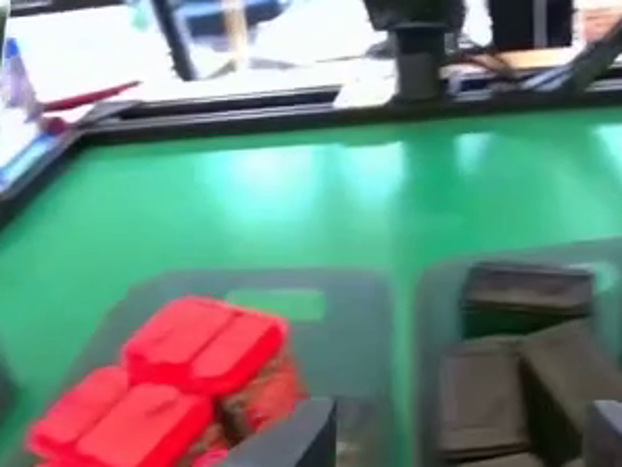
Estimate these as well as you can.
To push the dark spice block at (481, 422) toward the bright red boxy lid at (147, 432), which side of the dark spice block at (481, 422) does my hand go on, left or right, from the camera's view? right
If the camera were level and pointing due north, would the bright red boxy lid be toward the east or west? west
